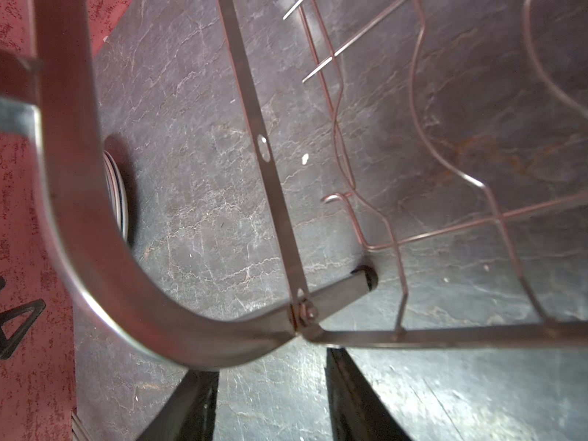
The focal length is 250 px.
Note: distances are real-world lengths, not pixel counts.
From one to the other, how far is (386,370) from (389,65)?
0.567 ft

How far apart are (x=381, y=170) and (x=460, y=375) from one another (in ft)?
0.36

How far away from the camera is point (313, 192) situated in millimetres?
184

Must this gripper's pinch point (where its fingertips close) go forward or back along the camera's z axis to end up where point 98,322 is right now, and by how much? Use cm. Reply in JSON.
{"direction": "back", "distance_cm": 4.6}

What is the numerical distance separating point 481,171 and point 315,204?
0.09 meters

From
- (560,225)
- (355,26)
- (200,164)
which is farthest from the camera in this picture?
(200,164)

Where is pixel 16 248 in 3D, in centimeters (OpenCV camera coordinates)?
(-63.4, 6.0, 49.8)

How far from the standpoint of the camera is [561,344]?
0.12 meters

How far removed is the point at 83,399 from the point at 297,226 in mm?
676

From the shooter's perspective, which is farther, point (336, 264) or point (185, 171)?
point (185, 171)

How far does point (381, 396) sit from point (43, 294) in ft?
2.48

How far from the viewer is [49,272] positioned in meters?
0.54

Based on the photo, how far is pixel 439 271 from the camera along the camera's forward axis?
14.4 centimetres

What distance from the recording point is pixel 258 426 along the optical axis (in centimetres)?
22.1

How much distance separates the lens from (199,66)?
0.829 ft

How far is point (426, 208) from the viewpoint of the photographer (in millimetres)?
146

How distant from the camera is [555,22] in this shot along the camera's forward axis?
0.387 feet

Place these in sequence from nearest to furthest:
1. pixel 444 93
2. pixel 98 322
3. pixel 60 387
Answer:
1. pixel 98 322
2. pixel 444 93
3. pixel 60 387

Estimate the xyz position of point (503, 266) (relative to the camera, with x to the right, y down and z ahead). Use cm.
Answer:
(9.9, 2.1, 13.0)

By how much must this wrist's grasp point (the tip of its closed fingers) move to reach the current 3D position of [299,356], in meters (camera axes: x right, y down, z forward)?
(0.013, 0.050, 0.100)

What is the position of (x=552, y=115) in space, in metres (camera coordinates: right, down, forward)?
(0.112, -0.043, 0.120)

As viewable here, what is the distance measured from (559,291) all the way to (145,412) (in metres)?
0.46

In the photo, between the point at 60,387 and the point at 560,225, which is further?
the point at 60,387

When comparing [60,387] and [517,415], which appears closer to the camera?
[517,415]

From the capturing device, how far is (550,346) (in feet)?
0.40

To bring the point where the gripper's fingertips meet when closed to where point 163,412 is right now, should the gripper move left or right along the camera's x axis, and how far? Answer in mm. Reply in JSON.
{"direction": "left", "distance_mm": 24}

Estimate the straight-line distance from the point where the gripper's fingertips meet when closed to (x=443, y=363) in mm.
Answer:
105
